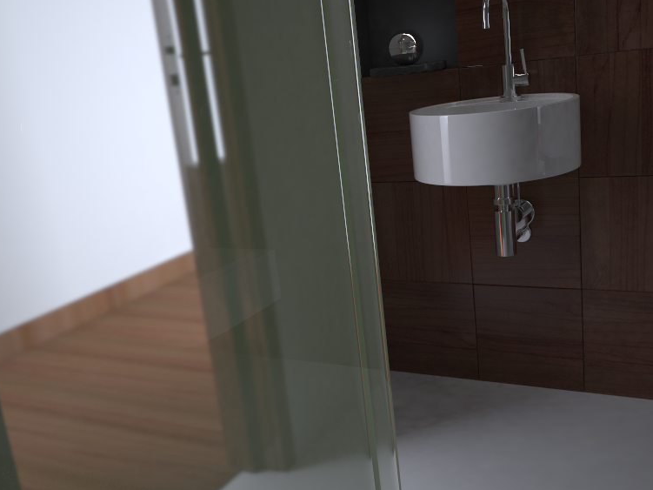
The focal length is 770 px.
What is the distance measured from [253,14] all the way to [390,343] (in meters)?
2.04

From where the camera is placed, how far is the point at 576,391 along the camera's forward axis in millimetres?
2268

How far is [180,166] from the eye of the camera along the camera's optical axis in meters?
0.50

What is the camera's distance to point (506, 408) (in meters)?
2.21

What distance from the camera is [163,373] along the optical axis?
49 cm

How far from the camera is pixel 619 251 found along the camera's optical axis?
6.90 feet

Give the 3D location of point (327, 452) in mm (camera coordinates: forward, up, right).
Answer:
(677, -183, 1)

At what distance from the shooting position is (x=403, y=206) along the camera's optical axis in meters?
2.38

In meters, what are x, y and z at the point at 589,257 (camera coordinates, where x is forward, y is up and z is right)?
(2.15, -0.03, 0.73)

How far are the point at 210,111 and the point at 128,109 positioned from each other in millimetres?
80

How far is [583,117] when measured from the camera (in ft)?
6.76

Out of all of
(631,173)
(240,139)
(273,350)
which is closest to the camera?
(240,139)

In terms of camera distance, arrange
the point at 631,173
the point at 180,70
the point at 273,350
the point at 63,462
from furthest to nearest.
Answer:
the point at 631,173 > the point at 273,350 > the point at 180,70 > the point at 63,462

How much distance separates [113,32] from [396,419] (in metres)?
1.92

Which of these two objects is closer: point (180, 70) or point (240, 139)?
point (180, 70)

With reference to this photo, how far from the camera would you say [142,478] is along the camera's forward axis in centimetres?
47

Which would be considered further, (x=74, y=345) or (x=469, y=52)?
(x=469, y=52)

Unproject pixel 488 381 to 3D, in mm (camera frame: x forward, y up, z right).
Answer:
(2399, -425, 503)

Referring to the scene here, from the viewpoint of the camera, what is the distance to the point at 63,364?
1.37 feet

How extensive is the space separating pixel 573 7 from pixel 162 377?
5.96ft

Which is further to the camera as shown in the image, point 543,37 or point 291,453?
point 543,37

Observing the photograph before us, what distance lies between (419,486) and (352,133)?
137 centimetres

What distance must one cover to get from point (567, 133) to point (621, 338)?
0.67 metres
